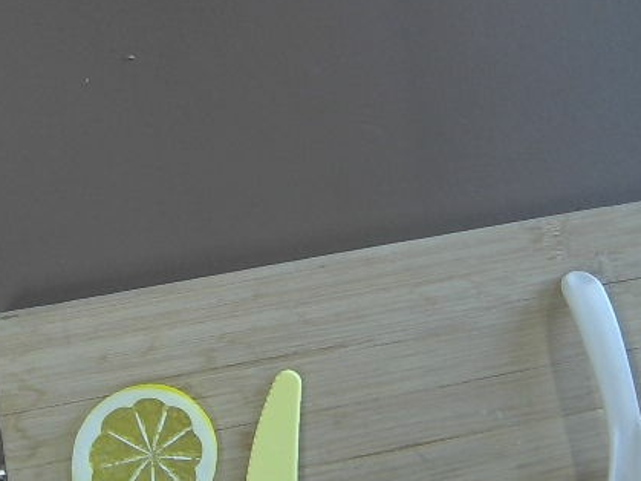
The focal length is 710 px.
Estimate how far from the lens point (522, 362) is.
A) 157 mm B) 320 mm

B) 320 mm

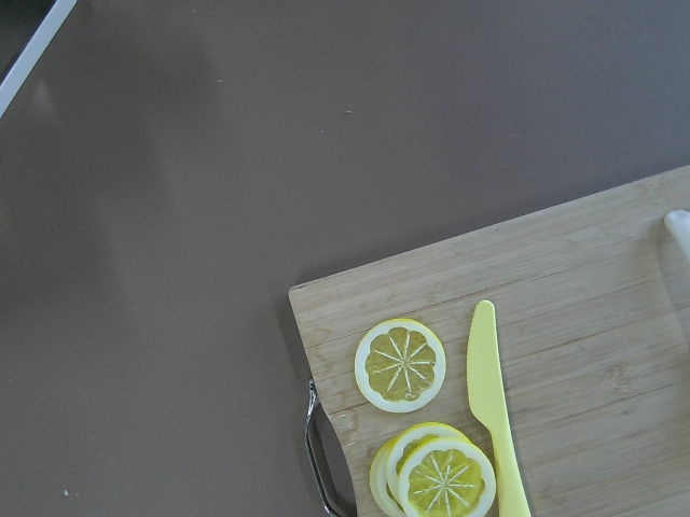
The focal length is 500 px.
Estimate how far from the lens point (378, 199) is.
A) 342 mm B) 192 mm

A) 342 mm

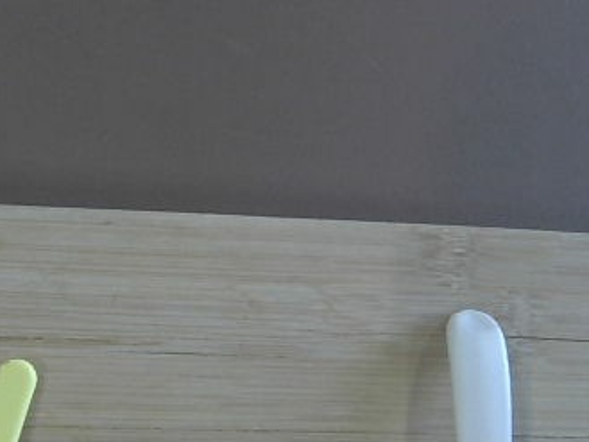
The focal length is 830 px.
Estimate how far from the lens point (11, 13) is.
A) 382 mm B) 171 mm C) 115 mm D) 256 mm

D) 256 mm

